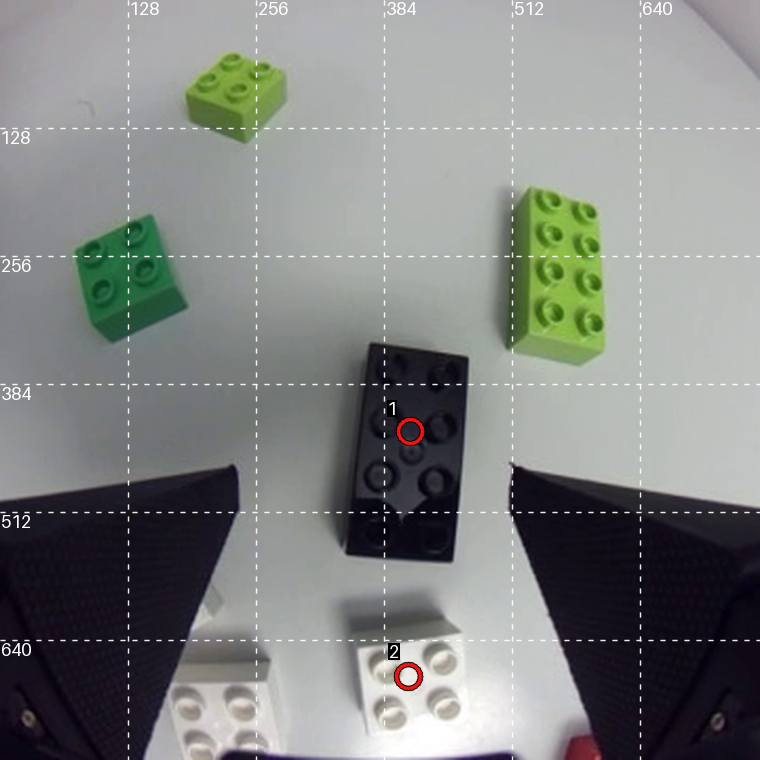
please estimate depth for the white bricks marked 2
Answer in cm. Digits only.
11.6

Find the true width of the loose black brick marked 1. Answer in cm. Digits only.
3.1

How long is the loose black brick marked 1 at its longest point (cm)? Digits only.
6.2

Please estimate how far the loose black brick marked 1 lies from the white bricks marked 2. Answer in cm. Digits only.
7.3

